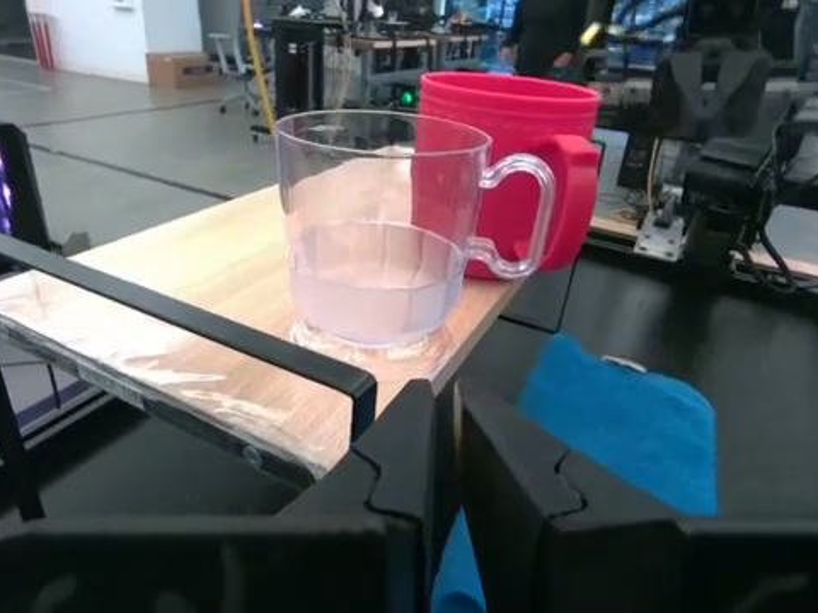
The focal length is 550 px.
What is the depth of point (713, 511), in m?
0.343
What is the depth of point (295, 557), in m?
0.036
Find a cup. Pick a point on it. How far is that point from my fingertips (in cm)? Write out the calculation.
Where the fingertips would meet: pixel (445, 408), depth ≈ 11.0 cm
Cup: pixel (387, 176), depth ≈ 16.2 cm
Ahead = object depth − fingertip depth = 16.2 − 11.0 = 5.2 cm
Right of the fingertips ≈ -1.2 cm
Down from the fingertips ≈ -5.9 cm
Distance = √(ahead² + right² + down²) = √(5.2² + (-1.2)² + (-5.9)²) = 8.0 cm
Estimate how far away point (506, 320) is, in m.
0.551
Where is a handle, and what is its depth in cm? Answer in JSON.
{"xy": [520, 162], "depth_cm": 18.6}
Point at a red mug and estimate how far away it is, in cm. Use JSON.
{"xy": [535, 113], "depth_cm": 23.1}
